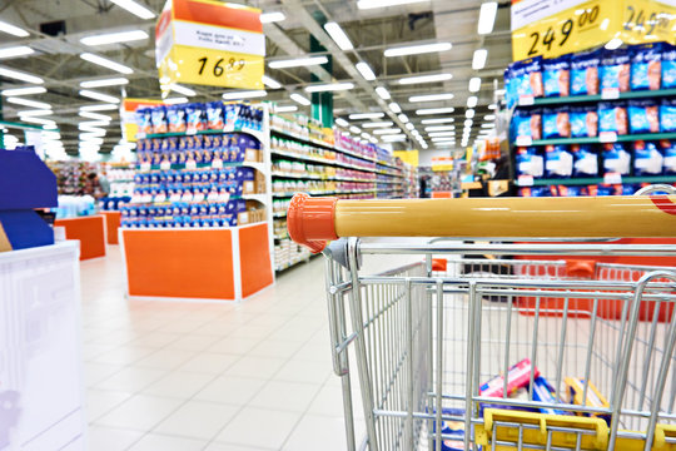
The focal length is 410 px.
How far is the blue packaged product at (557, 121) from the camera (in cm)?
394.7
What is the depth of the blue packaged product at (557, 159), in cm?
393.6
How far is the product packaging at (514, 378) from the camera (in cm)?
169.0
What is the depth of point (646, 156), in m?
3.754
